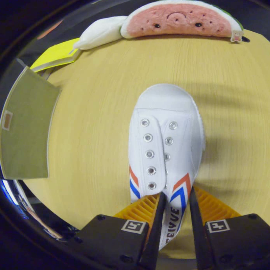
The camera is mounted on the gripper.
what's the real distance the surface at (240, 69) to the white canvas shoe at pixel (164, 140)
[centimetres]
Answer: Roughly 20.9 centimetres.
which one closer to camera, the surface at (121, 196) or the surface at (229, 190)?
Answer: The surface at (229, 190).
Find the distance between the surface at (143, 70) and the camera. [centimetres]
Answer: Roughly 20.3 centimetres.
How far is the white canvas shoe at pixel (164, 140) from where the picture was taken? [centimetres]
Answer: Roughly 11.9 centimetres.
